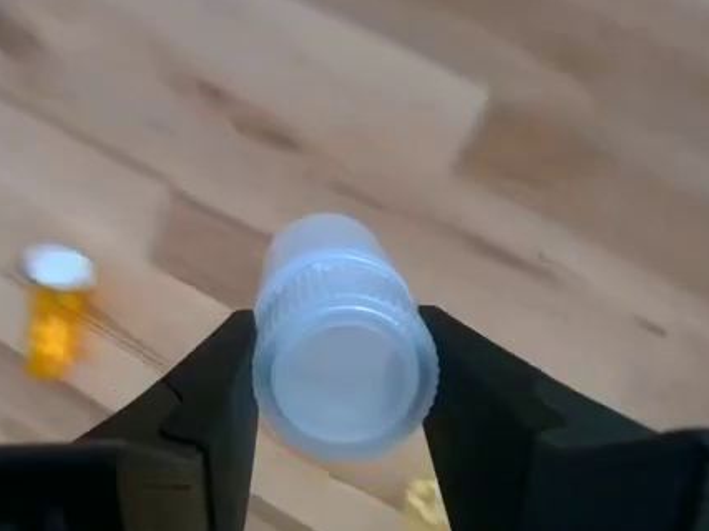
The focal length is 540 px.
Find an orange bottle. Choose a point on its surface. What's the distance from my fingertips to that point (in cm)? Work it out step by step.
Where the fingertips would meet: at (339, 332), depth ≈ 10.9 cm
Orange bottle: at (55, 309), depth ≈ 26.8 cm
Forward = object depth − fingertip depth = 26.8 − 10.9 = 15.9 cm
Right of the fingertips ≈ -12.6 cm
Down from the fingertips ≈ 1.6 cm
Straight-line distance = √(forward² + right² + down²) = √(15.9² + (-12.6)² + 1.6²) = 20.4 cm
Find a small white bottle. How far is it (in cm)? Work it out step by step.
Position in the image: (342, 357)
Opposite edges: (258, 337), (430, 337)
Span in the image = 430 − 258 = 172 px
Real span ≈ 2.8 cm
Depth = focal length × real span ÷ span in the image = 540 × 2.8 ÷ 172 = 8.8 cm
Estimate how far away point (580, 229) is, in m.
0.200
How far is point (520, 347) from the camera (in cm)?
21.7
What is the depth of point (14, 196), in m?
0.265
